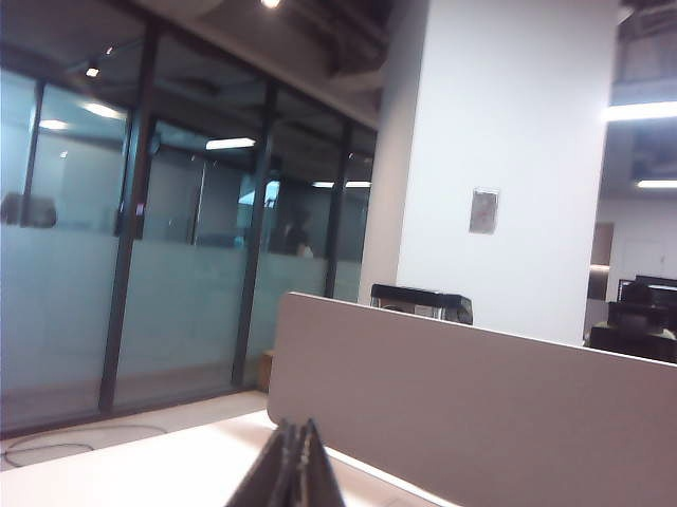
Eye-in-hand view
What's the distance from my viewpoint to the wide white pillar at <509, 136> (metres)? Just the number.
Answer: 2.47
In this picture, how far from the camera is the long grey-brown divider panel at <475, 402> (metres)? Just the number.
Answer: 0.88
I need to know if the pale table at <136, 470> is closer than 0.56 m to the camera.
Answer: no
Which object lies further away from the lens, the small notice at <485, 211> or the spot at pixel <392, 387>?
Answer: small notice at <485, 211>
